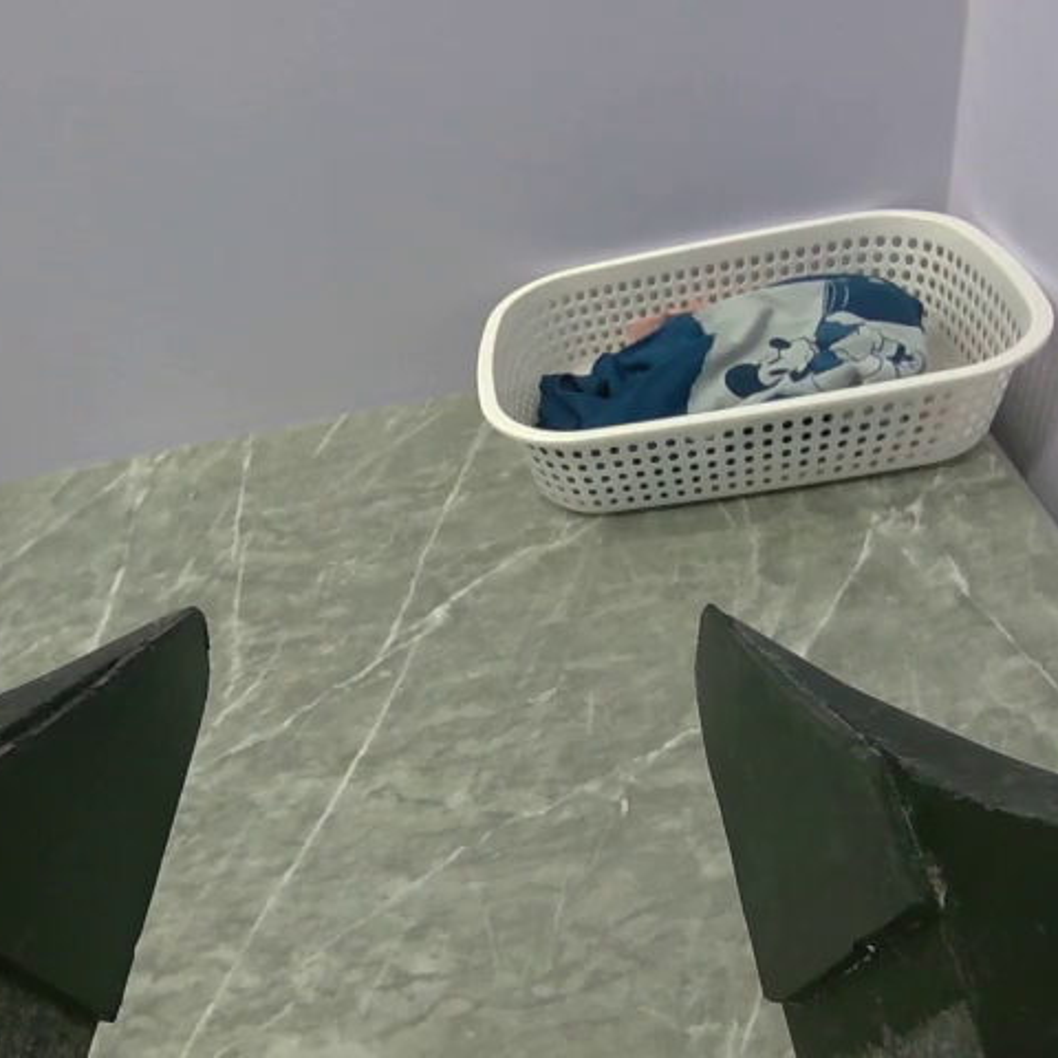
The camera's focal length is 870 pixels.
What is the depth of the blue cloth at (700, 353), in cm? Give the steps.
Physical size: about 27.4 cm
Opposite edges: (540, 380), (923, 316)
Size in the image = sqrt((923 - 540)^2 + (380 - 316)^2) = 388 px
Distance = focal length * physical size / size in the image = 870 * 27.4 / 388 = 61.4 cm
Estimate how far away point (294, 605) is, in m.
0.61
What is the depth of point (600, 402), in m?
0.62
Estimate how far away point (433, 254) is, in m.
0.70
